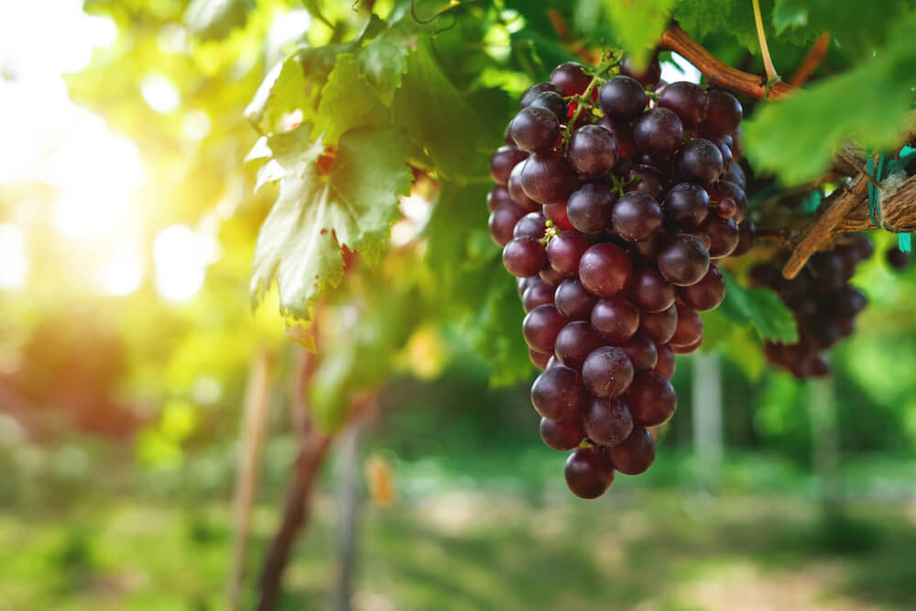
Query: What's the z-distance of the grape leaf near (327, 212) from the camera (cm)? Just the number.
Result: 43.1
Query: I'm wondering whether the bunch of grapes near (616, 249) is less wide than 6 centimeters. Answer yes or no.
Result: No
Query: Would the purple grape near (605, 269) go between two walls 5 centimeters apart? Answer yes or no.
Result: Yes
Query: Does the grape near (592, 151) stretch wider than 0.9 centimeters? Answer yes or no.
Result: Yes
Query: How wide does the hand have to open to take the thin branch near (719, 68) (cm)? Just the number.
Result: 1.1
Query: Along its longest axis, how long is the bunch of grapes near (616, 249) (cm)? Just the number.
Result: 18.1
